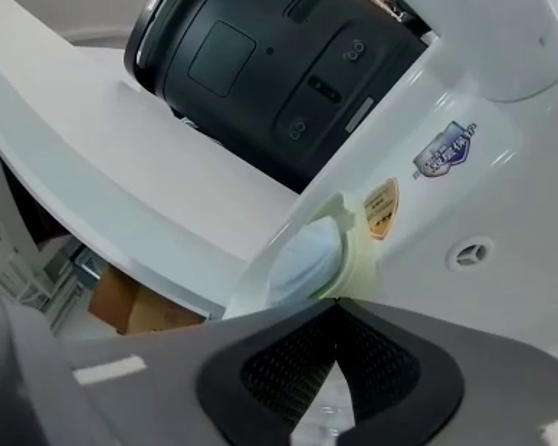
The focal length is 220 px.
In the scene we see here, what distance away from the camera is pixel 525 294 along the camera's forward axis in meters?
0.075

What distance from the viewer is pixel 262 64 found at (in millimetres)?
422

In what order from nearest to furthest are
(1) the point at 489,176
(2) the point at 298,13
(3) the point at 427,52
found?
(1) the point at 489,176 < (3) the point at 427,52 < (2) the point at 298,13

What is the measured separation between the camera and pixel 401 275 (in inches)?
4.24

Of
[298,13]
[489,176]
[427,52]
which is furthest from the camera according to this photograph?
[298,13]

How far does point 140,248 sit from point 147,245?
0.032m

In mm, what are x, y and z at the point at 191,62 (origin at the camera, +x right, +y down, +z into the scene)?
(-229, -367, 447)

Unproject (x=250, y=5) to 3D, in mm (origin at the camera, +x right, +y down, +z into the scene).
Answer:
(-97, -471, 360)

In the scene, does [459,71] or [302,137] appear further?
[302,137]

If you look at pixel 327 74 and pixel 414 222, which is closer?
pixel 414 222

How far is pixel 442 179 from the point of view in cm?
8.6

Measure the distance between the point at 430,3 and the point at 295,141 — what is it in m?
0.468

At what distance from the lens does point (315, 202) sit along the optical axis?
0.199 m

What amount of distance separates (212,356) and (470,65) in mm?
155

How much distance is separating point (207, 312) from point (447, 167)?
1.349 metres

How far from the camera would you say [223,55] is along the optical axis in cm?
42.6

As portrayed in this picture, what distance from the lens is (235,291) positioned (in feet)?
1.190

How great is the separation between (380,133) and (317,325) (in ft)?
0.436

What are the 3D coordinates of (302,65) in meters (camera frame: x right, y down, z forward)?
(0.035, -0.343, 0.408)

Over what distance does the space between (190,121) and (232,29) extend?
253mm

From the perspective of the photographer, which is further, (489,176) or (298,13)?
(298,13)

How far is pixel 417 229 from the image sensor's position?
9.3cm

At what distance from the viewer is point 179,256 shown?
397 mm
